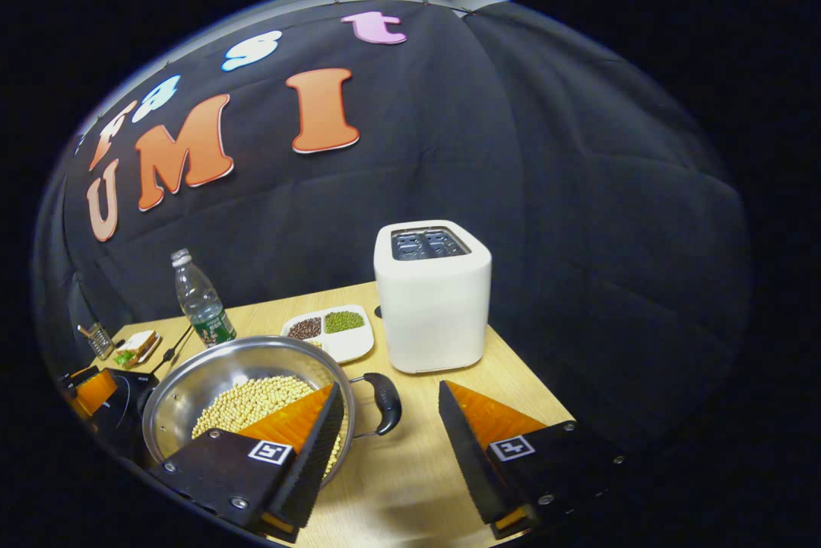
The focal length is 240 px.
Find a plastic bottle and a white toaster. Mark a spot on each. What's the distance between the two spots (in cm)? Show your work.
Plastic bottle: pixel (201, 305), depth ~ 27.2 cm
White toaster: pixel (431, 256), depth ~ 25.3 cm
Difference across the image ~ 32.0 cm
Depth difference = 27.2 - 25.3 = 1.9 cm
Straight-line distance = sqrt(difference across the image**2 + depth difference**2) = sqrt(32.0**2 + 1.9**2) = 32.1 cm
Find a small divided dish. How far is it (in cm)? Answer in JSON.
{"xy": [346, 345], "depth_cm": 35.4}
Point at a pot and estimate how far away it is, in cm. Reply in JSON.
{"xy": [248, 358], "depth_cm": 28.9}
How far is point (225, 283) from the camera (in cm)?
59.5
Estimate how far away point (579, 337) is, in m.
0.489
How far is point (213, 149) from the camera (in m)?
0.426
